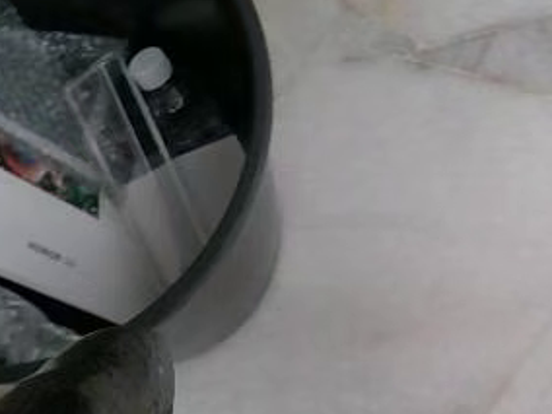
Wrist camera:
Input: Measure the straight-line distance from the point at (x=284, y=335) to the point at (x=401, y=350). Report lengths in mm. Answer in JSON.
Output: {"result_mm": 98}
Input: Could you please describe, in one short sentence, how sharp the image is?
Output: The image is rather soft and blurry, with little fine detail.
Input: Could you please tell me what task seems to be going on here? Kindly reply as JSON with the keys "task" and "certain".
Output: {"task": "possibly putting items into a bin or taking them out", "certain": false}
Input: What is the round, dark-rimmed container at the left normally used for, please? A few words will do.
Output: Holding rubbish or discarded items
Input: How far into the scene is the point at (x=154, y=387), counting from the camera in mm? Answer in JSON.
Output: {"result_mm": 92}
